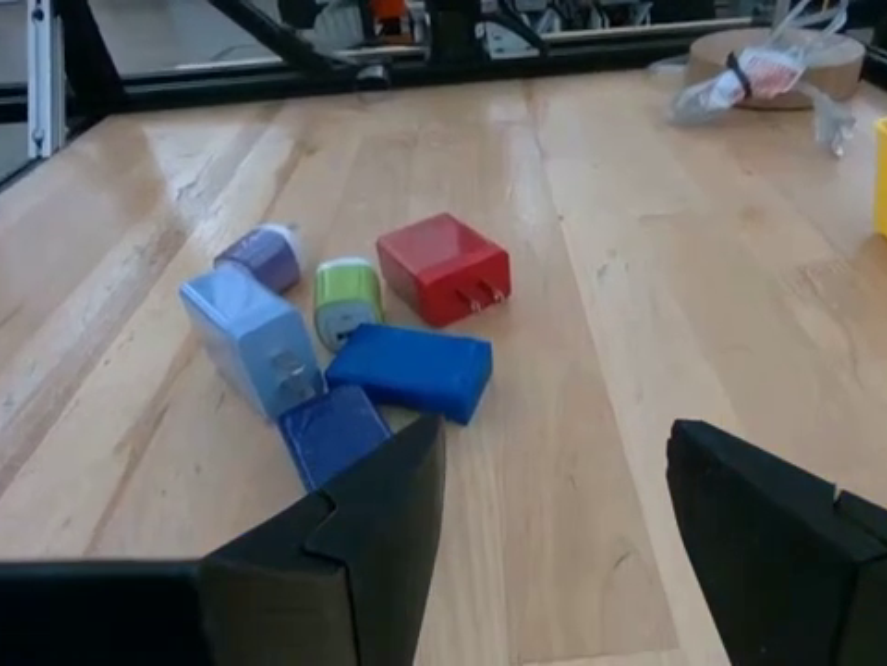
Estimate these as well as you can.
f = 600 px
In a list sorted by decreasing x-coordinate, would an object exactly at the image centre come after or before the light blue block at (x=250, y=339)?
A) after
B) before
B)
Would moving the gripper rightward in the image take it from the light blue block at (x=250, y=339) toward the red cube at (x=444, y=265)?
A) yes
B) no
A)
